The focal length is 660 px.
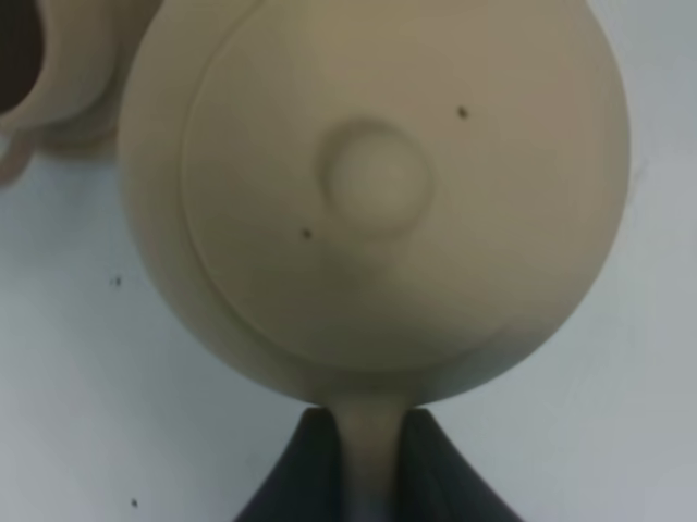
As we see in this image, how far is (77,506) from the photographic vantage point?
0.935 feet

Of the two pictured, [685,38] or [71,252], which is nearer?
[685,38]

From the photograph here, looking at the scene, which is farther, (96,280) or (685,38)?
(96,280)

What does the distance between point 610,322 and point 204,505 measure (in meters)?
0.177

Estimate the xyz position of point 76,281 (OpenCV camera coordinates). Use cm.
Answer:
(-10.2, 0.9, 25.2)

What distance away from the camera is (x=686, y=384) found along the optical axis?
0.227 metres

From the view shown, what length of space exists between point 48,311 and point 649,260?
0.218m

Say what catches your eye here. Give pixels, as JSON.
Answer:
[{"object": "teapot", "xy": [376, 181]}]

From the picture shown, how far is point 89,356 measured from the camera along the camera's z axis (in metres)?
0.263

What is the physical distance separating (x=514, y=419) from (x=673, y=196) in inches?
3.70

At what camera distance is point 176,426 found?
267mm

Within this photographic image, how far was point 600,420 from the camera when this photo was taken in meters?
0.236

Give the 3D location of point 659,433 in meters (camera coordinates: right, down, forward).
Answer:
(0.109, 0.062, 0.235)

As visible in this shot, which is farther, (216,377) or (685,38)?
(216,377)

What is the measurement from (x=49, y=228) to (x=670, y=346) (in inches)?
8.76

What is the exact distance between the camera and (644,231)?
0.696ft

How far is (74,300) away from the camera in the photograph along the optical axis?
0.255 m

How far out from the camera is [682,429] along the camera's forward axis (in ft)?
0.764
